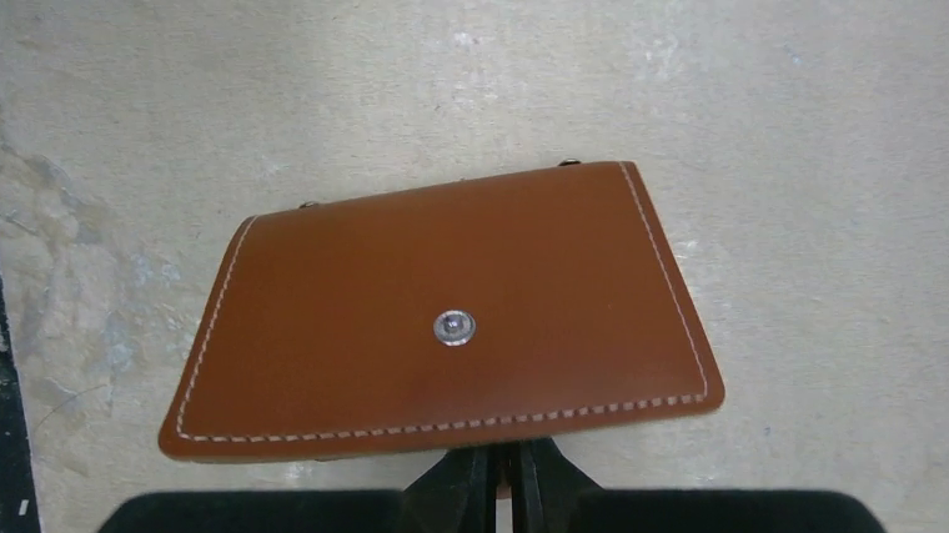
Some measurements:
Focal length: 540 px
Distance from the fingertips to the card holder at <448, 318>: 5 centimeters.
